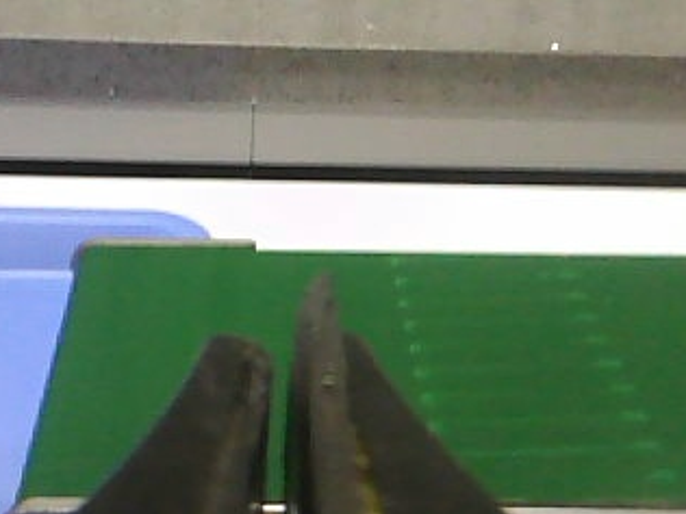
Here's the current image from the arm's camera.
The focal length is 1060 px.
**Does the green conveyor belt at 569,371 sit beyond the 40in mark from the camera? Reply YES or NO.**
NO

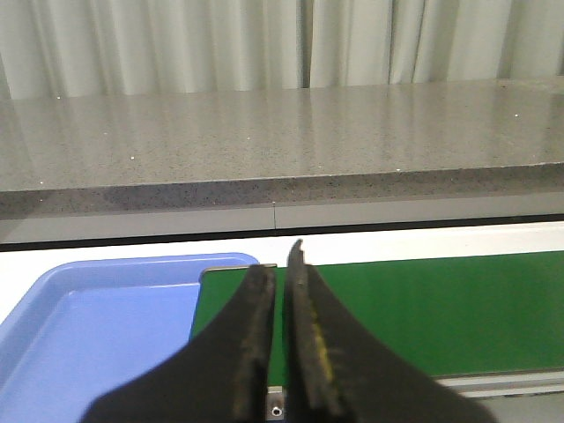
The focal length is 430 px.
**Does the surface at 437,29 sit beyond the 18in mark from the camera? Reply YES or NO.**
YES

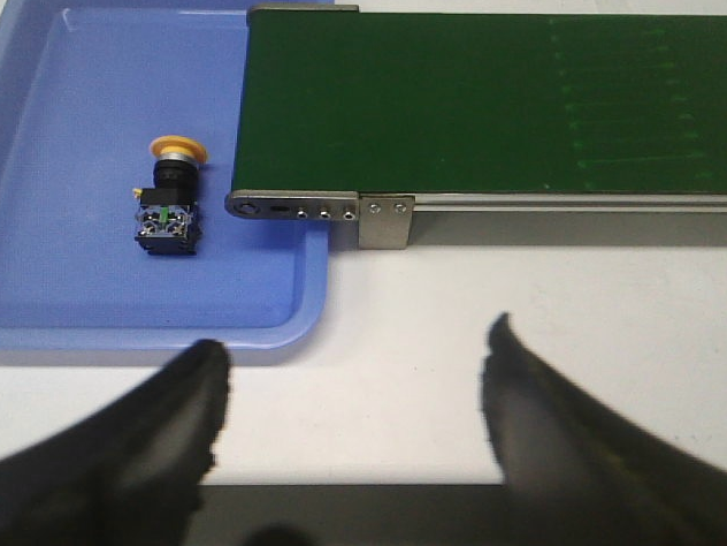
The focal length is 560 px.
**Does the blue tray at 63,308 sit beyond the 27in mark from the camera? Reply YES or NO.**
NO

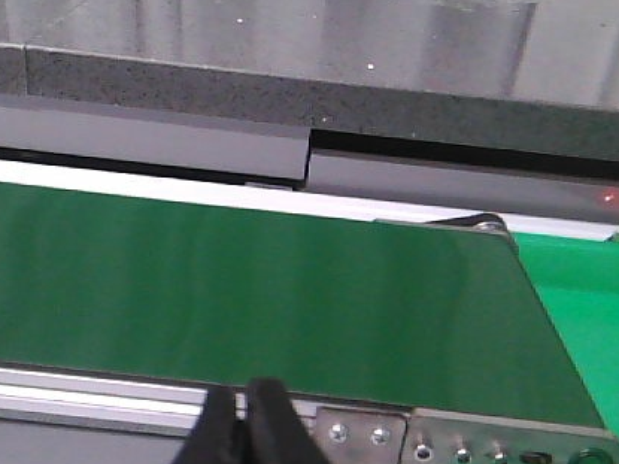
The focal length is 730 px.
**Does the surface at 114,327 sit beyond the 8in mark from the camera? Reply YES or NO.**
YES

